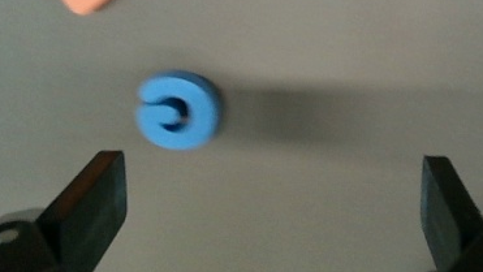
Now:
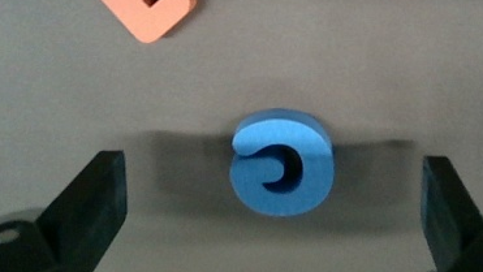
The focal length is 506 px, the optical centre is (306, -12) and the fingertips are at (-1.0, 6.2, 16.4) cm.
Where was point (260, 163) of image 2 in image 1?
[159, 109]
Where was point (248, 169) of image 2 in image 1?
[149, 113]
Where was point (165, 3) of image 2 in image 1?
out of view
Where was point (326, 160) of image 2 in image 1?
[210, 111]
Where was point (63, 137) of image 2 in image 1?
[1, 81]
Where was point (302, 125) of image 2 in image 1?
[194, 85]
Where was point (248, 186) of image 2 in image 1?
[149, 125]
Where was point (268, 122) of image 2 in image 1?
[168, 80]
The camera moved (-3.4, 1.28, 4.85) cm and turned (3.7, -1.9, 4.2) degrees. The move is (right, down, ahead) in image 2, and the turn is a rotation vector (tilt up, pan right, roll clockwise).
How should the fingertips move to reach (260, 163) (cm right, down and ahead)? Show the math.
Same point in image 1: (159, 109)
Lens distortion: small
Without the rotation = (159, 109) rotated by (-3.7, 1.9, -4.2) degrees = (185, 153)
Disparity in x = 185 − 260 = -75 px
Pixels from centre = 185 − 306 = -121 px
Depth = (focal length × move right − pixels from centre × move ahead) ÷ disparity = (506 × (-3.4) − (-121) × 4.85) ÷ (-75) = (-1720.4 − (-586.85)) ÷ (-75) = -1133.55 ÷ (-75) = 15.1 cm
Right of the camera = (x − centre x) × depth ÷ focal length = (260 − 306) × 15.1 ÷ 506 = -1.4 cm
Down from the camera = (y − centre y) × depth ÷ focal length = (163 − (-12)) × 15.1 ÷ 506 = 5.2 cm
Offset = (right, down, depth) − fingertips = (-1.4, 5.2, 15.1) − (-1.0, 6.2, 16.4) = (-0.4, -1.0, -1.3) cm
Between the fingers? maybe
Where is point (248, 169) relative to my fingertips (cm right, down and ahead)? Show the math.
Same point in image 1: (149, 113)
Lens distortion: small
Without the rotation = (149, 113) rotated by (-3.7, 1.9, -4.2) degrees = (175, 158)
Disparity in x = 175 − 248 = -73 px
Pixels from centre = 175 − 306 = -131 px
Depth = (focal length × move right − pixels from centre × move ahead) ÷ disparity = (506 × (-3.4) − (-131) × 4.85) ÷ (-73) = (-1720.4 − (-635.35)) ÷ (-73) = -1085.05 ÷ (-73) = 14.9 cm
Right of the camera = (x − centre x) × depth ÷ focal length = (248 − 306) × 14.9 ÷ 506 = -1.7 cm
Down from the camera = (y − centre y) × depth ÷ focal length = (169 − (-12)) × 14.9 ÷ 506 = 5.3 cm
Offset = (right, down, depth) − fingertips = (-1.7, 5.3, 14.9) − (-1.0, 6.2, 16.4) = (-0.7, -0.9, -1.5) cm
Between the fingers? maybe
